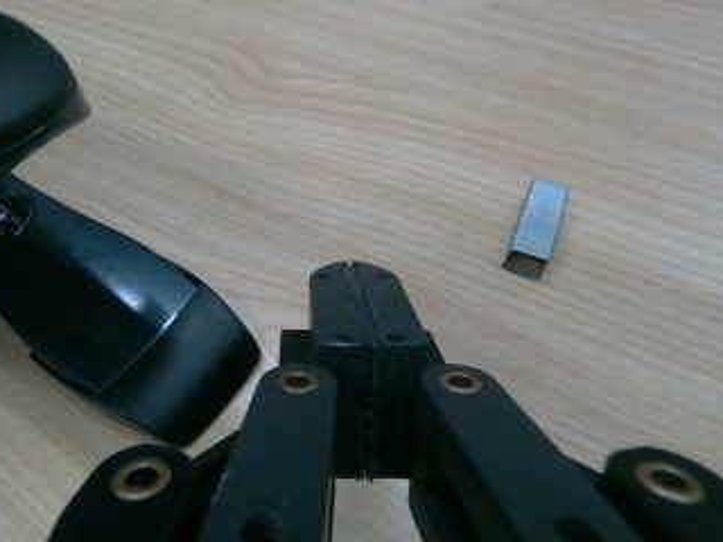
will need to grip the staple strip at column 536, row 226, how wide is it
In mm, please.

Something like 13 mm.

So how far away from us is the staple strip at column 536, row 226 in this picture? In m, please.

I'd estimate 0.163 m.

